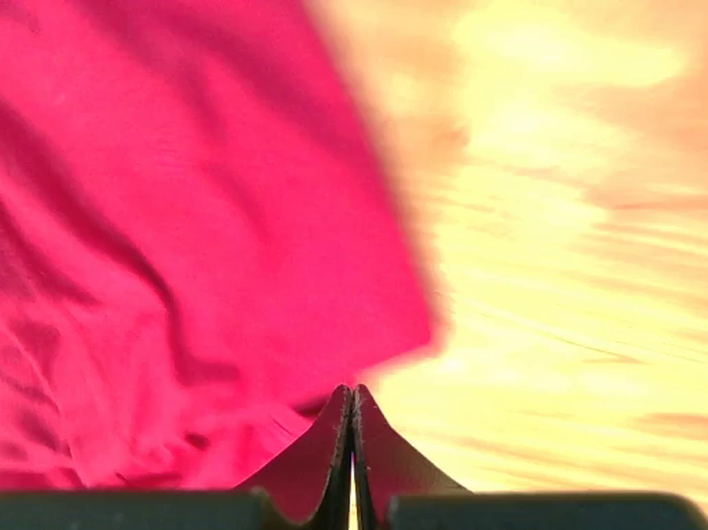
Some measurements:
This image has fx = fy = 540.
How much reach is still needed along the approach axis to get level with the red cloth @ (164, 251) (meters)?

0.097 meters.

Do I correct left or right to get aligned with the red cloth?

Left.

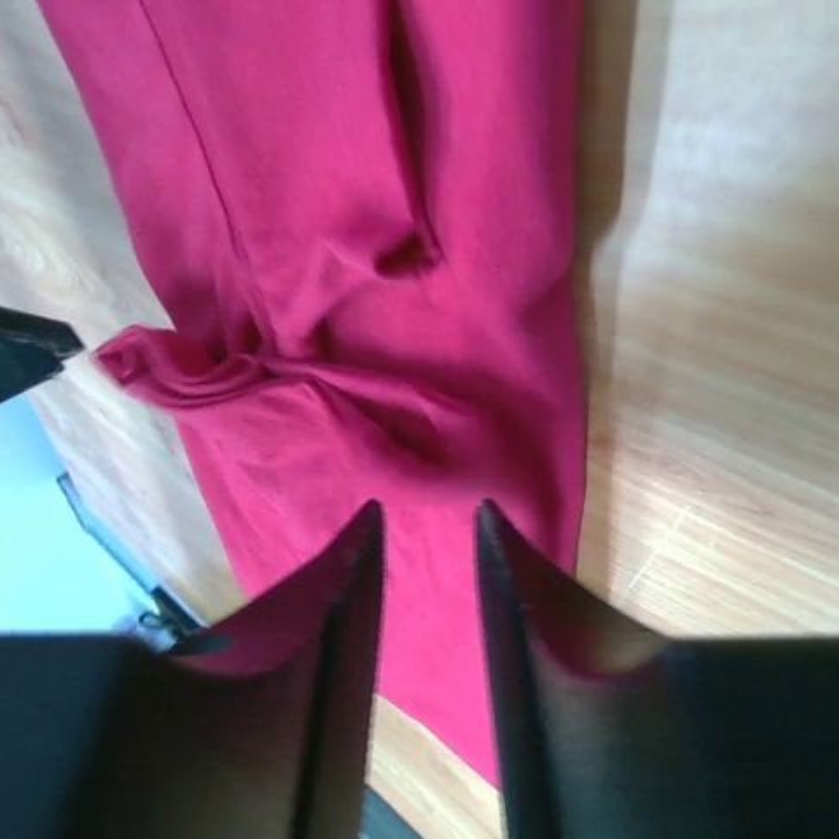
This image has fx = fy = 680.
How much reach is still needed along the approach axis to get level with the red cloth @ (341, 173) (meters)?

0.063 meters.

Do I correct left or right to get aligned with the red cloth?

Left.

